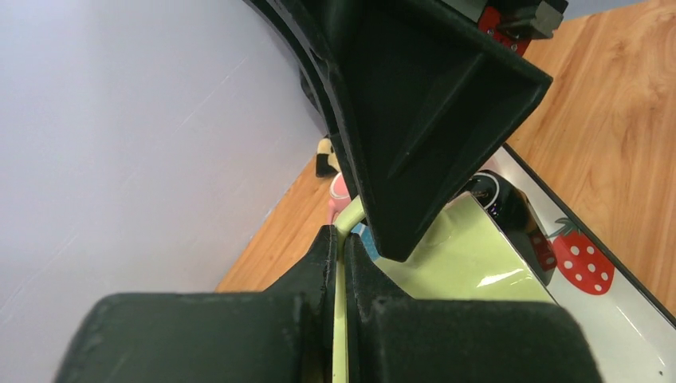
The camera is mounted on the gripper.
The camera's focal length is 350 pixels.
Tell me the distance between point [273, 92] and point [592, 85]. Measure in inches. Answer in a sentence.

Between point [273, 92] and point [592, 85], the distance is 20.7 in.

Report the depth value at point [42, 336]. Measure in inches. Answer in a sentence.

Looking through the camera, point [42, 336] is about 19.3 in away.

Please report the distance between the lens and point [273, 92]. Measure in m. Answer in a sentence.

The estimated depth of point [273, 92] from the camera is 0.685 m.

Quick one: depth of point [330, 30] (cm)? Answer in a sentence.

Looking through the camera, point [330, 30] is about 9.1 cm away.

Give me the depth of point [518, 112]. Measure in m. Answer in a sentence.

In camera coordinates, point [518, 112] has a depth of 0.105 m.

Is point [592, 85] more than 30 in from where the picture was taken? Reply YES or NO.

NO

